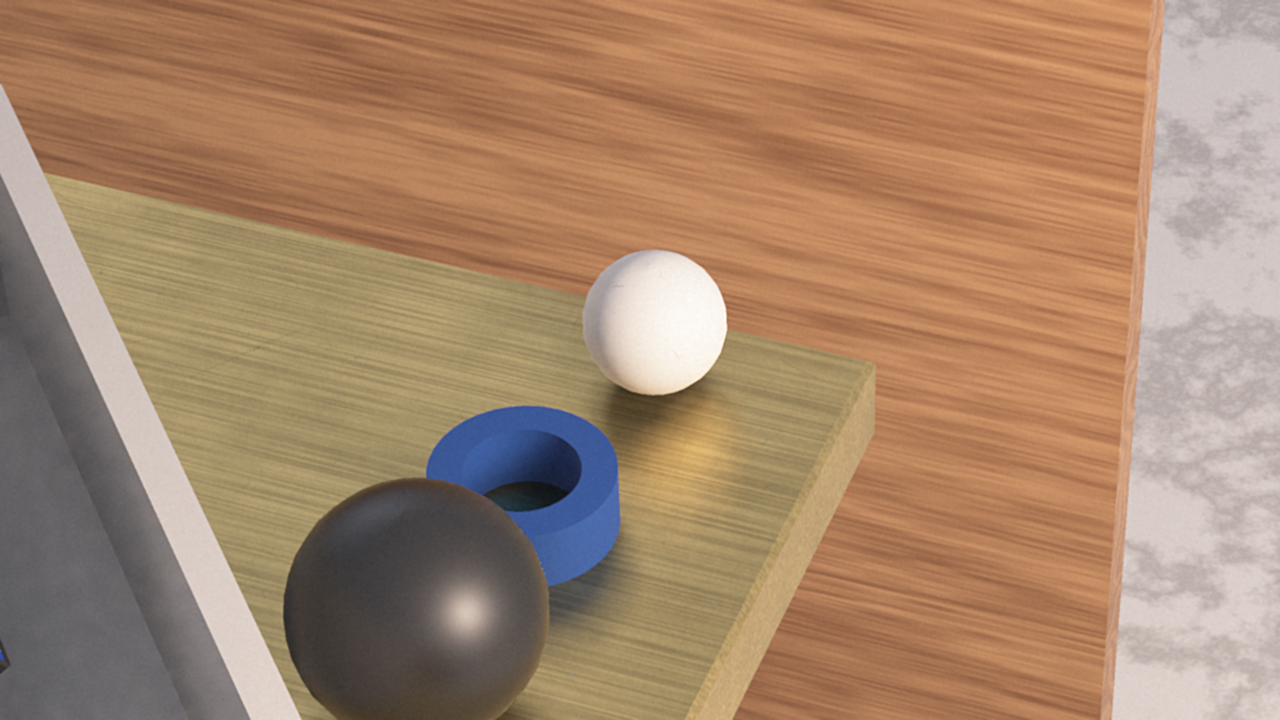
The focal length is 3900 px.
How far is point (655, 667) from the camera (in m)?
1.006
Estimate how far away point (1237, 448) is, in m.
1.997
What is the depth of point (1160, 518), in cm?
196.0
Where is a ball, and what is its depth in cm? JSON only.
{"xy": [416, 605], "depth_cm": 94.3}
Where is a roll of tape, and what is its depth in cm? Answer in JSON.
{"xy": [545, 459], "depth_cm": 105.3}
